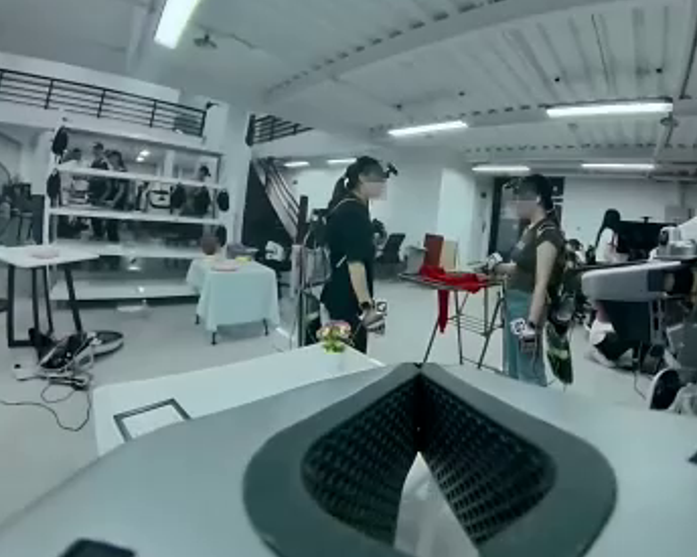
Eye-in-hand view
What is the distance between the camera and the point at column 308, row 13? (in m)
1.95
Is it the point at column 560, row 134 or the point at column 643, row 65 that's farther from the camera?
point at column 560, row 134
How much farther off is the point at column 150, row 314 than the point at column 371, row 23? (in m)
1.23
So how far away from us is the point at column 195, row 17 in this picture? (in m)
2.09
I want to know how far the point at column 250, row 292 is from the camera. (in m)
2.88
